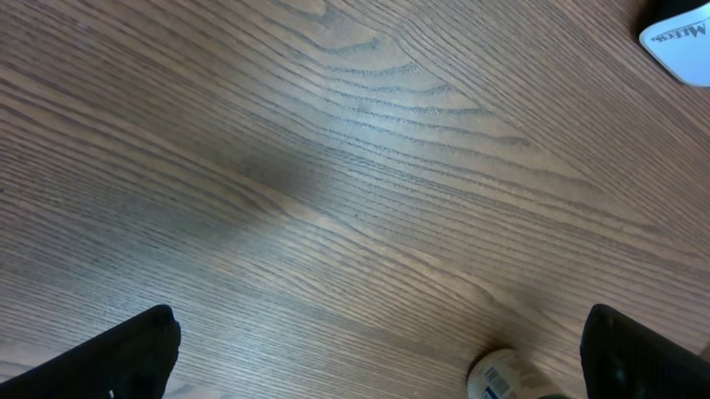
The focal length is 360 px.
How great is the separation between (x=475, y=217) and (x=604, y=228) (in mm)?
139

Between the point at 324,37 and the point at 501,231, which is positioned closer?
the point at 324,37

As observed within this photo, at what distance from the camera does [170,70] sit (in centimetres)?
21.5

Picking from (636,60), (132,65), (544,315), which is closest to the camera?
(132,65)

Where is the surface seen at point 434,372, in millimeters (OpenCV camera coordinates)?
(69, 155, 323)

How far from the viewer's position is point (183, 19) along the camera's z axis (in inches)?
8.26

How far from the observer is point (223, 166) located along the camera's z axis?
0.772ft

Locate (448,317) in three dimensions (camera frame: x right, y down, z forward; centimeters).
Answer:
(7.9, 10.1, 31.1)

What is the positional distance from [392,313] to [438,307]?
0.138 feet

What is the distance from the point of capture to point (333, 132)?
24.8 cm

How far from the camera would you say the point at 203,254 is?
246mm

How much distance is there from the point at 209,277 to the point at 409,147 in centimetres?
17.0

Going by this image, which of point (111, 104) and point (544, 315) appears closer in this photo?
point (111, 104)

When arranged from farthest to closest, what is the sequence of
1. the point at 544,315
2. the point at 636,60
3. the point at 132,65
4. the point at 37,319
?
the point at 544,315 > the point at 636,60 > the point at 37,319 > the point at 132,65

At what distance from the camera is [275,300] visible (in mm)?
268

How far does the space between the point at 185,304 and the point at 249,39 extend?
0.183 meters

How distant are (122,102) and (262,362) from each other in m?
0.207

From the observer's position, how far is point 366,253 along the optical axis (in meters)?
0.276

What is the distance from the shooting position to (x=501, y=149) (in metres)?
0.284

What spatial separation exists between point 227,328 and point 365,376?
4.86 inches

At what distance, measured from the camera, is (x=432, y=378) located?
1.064 feet

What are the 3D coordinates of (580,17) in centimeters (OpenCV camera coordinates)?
(17.1, -14.1, 27.3)

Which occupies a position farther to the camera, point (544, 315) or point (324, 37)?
point (544, 315)
